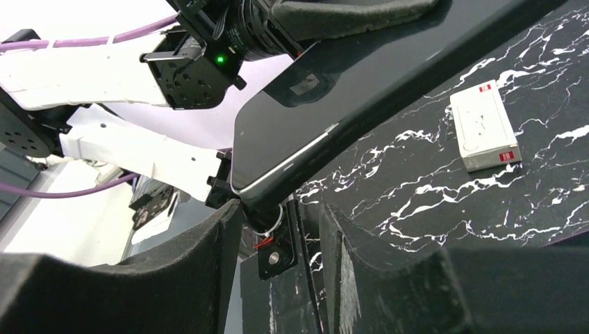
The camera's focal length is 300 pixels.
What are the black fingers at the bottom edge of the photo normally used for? Gripping objects
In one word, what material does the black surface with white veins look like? Marble
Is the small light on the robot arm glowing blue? No, it's green.
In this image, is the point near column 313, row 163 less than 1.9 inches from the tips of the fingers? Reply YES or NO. YES
